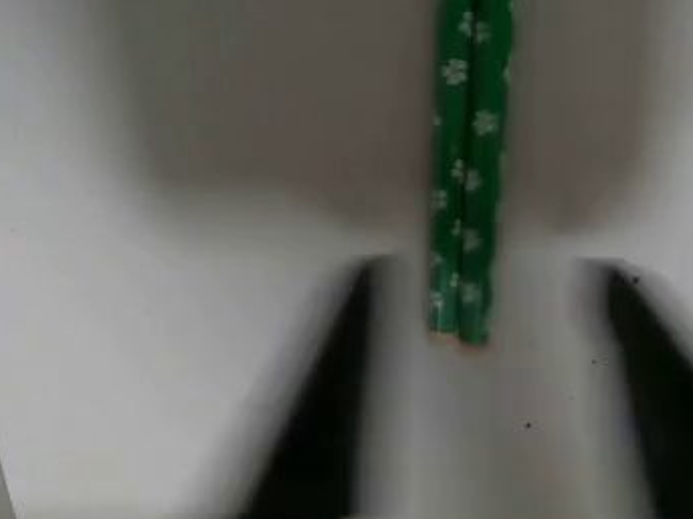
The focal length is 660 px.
What's the extra depth of the point at (291, 241) beyond the point at (637, 3)?
3.1cm
Work out which of the point at (199, 138) and the point at (25, 344) is closer to the camera.
the point at (199, 138)
At what distance from the camera does the point at (310, 83) appear?
12.4cm
Checking: how far is the point at (534, 168) from my camera right now?
12.4cm
Need depth of the point at (584, 245) from the camera.
12.9cm
